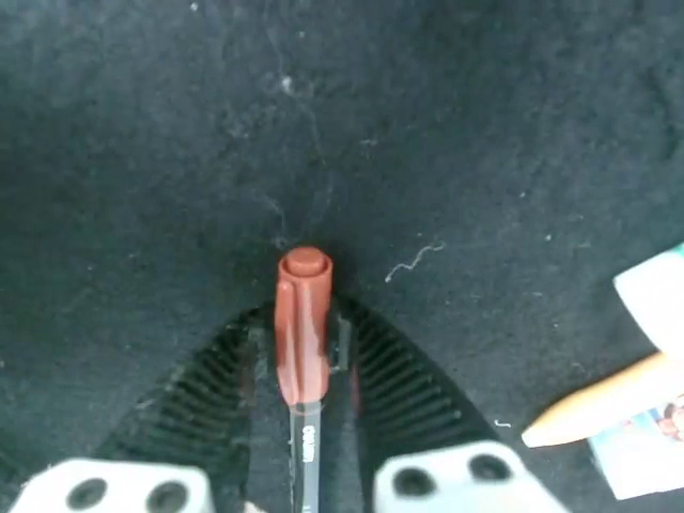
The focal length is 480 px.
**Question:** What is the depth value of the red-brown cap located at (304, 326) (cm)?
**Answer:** 11.3 cm

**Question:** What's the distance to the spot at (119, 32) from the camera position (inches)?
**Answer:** 3.6 in

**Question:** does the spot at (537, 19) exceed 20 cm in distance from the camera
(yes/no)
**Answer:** no

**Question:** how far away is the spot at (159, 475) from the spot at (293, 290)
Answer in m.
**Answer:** 0.045 m

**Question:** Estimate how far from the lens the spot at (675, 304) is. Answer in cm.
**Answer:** 10.5 cm

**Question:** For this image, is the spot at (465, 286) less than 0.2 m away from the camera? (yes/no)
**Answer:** yes

